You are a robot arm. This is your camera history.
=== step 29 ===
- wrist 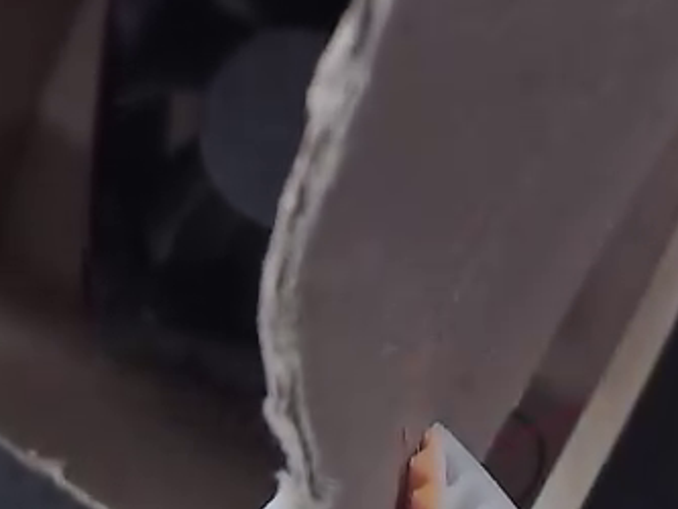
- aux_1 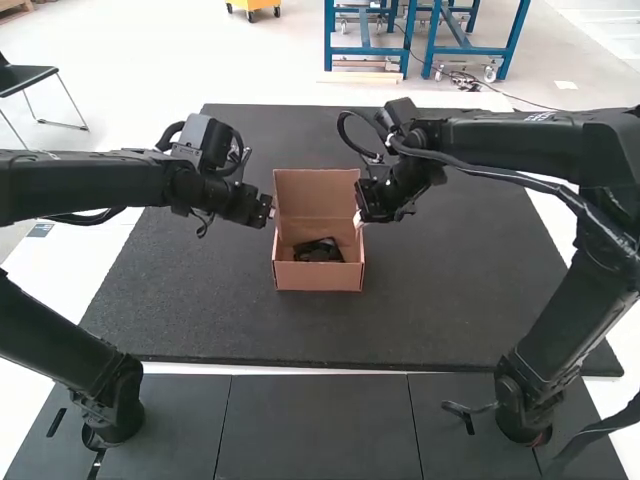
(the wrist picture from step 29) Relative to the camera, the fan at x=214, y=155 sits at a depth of 24.6 centimetres.
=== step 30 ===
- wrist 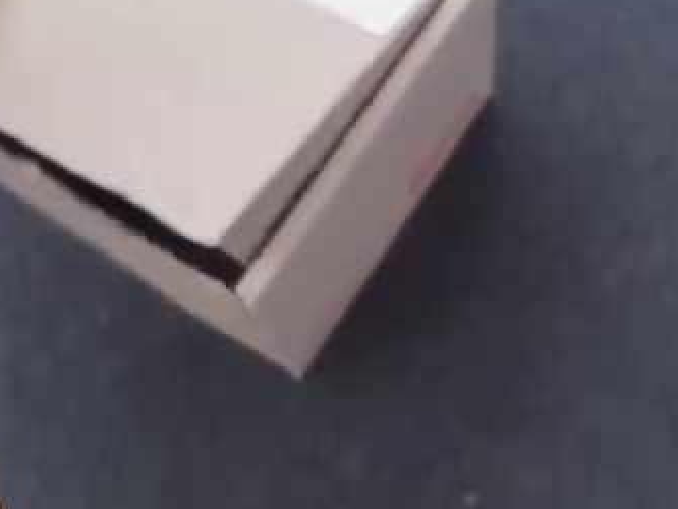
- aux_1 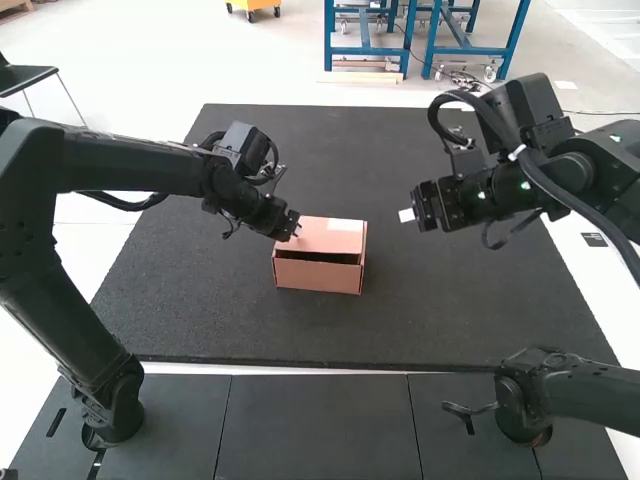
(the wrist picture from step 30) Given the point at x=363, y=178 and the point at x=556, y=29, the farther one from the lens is the point at x=556, y=29.
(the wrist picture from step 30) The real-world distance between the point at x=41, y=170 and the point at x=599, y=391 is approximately 19.1 centimetres.
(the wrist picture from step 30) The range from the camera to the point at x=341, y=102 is 28.8 centimetres.
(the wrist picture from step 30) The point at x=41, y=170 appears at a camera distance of 32.6 centimetres.
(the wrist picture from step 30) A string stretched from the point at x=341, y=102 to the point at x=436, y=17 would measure 4.2 centimetres.
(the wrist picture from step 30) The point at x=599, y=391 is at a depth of 35.9 centimetres.
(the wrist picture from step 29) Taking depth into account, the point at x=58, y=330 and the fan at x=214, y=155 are 5.2 centimetres apart.
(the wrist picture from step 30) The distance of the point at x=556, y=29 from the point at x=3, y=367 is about 23.7 centimetres.
